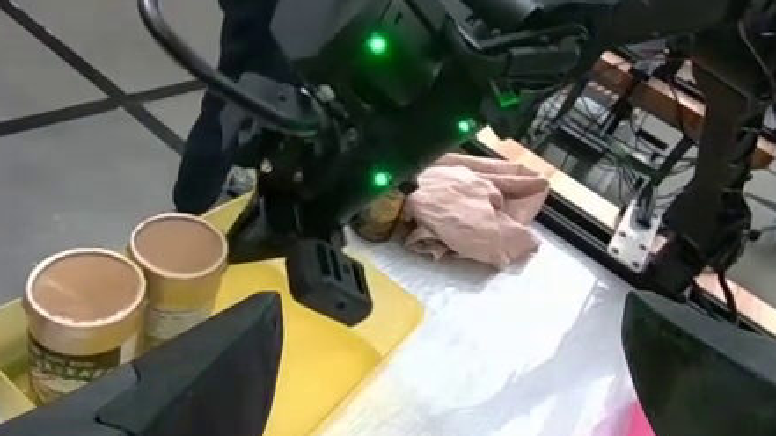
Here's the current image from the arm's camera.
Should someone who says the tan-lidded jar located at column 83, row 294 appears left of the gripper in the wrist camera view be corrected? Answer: no
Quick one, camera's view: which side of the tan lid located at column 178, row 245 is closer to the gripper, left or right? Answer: right
